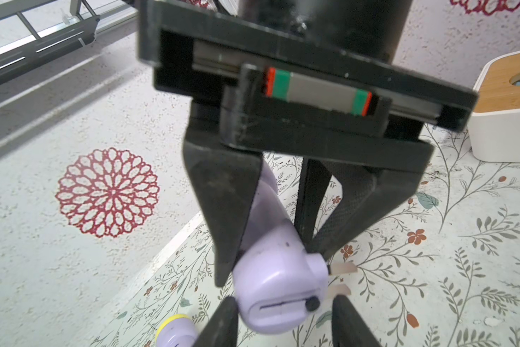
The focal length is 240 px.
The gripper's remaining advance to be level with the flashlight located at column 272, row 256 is 7 mm.
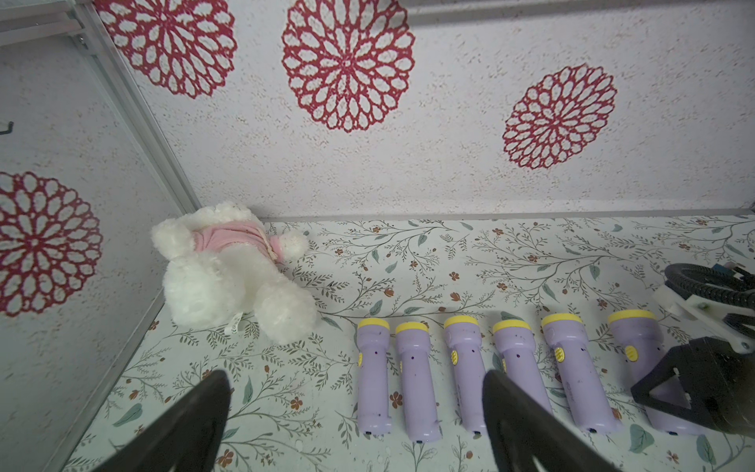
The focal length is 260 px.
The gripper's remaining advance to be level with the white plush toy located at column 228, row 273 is 175 mm.
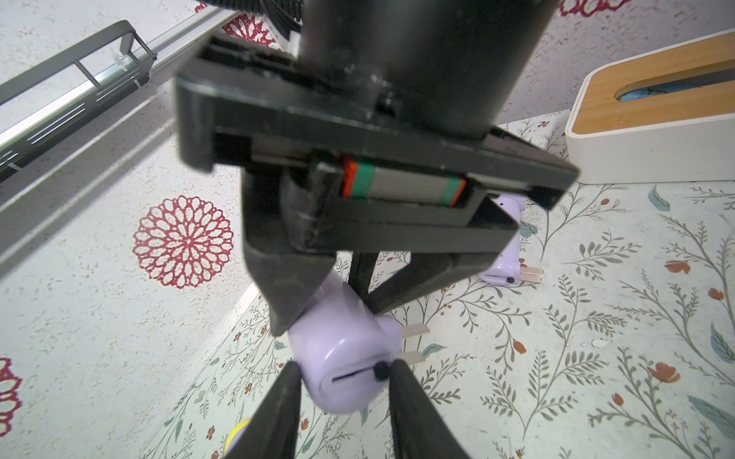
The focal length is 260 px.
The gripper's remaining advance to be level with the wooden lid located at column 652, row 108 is 188 mm.
